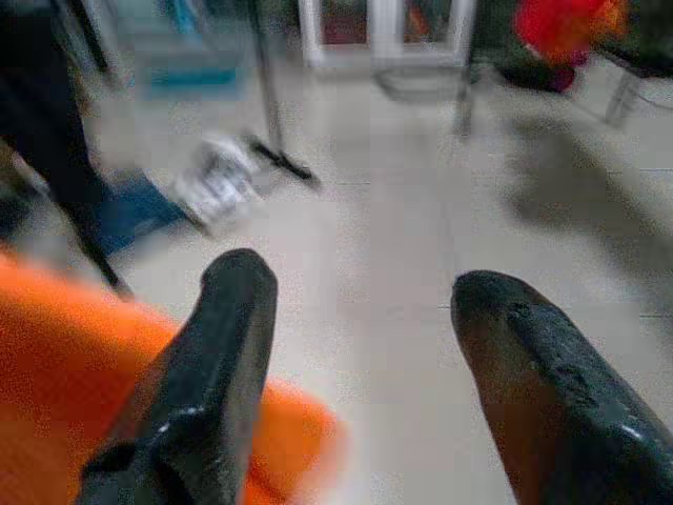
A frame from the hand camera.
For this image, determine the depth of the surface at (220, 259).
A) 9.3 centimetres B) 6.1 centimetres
A)
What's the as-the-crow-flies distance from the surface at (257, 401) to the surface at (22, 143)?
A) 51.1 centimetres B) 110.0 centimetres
B)
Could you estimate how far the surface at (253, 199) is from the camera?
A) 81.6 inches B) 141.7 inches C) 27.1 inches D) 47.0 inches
D)
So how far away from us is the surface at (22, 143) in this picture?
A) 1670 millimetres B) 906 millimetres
B)
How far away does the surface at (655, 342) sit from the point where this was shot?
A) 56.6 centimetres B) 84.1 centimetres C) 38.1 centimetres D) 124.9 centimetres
B)
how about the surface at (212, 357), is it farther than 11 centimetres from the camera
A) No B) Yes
A)
